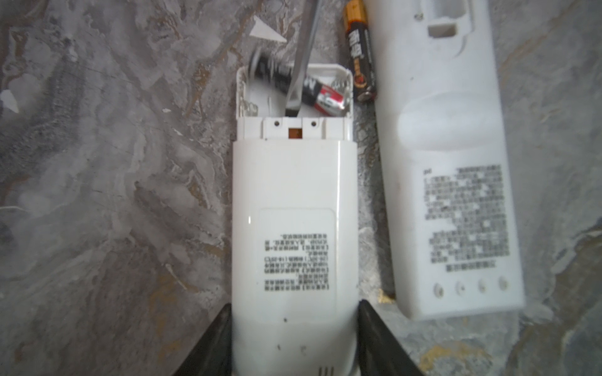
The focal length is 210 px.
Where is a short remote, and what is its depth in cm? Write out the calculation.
Position in the image: (293, 211)
Opposite edges: (232, 221), (357, 221)
Size in the image = 357 - 232 = 125 px
Actual size ~ 5.2 cm
Distance = focal length * actual size / size in the image = 210 * 5.2 / 125 = 8.7 cm
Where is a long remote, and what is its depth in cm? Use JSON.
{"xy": [446, 162], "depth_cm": 8.4}
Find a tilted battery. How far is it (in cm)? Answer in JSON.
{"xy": [320, 97], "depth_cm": 9.4}
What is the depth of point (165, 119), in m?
0.105
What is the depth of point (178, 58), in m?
0.106
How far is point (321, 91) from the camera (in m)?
0.094
